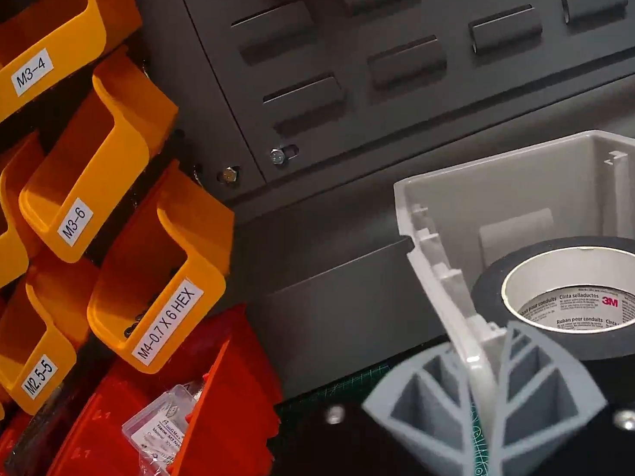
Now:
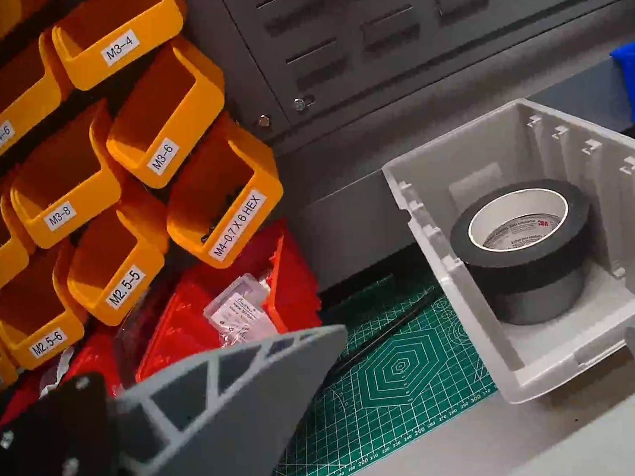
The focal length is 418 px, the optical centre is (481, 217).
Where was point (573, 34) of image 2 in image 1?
out of view
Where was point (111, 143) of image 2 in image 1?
[25, 194]
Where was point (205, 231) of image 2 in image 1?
[133, 320]
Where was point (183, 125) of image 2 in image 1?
[97, 184]
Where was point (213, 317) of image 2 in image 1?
[134, 437]
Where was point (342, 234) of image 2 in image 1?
[319, 331]
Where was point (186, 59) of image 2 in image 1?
[108, 93]
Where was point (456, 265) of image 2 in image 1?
moved
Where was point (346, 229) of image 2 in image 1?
[324, 325]
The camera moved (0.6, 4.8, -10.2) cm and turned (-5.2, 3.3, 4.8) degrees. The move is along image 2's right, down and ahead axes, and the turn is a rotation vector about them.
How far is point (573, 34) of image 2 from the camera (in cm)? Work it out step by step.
Same point in image 1: out of view, so can't triangulate
Depth ≈ 43.6 cm
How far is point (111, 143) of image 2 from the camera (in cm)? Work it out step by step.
Same point in image 1: (25, 194)
Lens distortion: too large to triangulate
Depth ≈ 26.6 cm
